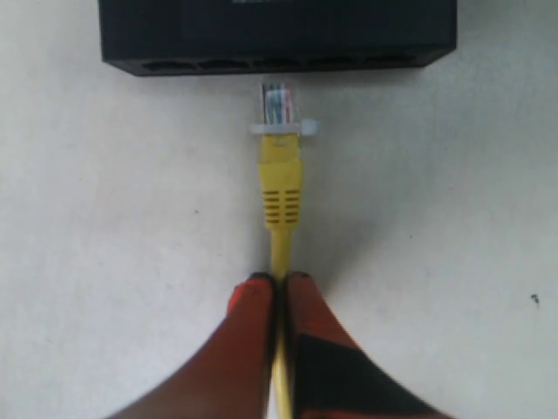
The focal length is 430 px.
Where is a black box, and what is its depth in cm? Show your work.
Pixel: (150, 37)
Edge pixels: (101, 37), (456, 37)
Size in the image = 456 - 101 = 355 px
Physical size: about 8.0 cm
Depth = focal length * physical size / size in the image = 430 * 8.0 / 355 = 9.7 cm
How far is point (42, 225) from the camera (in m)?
0.129
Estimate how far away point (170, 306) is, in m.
0.130
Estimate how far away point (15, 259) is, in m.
0.130
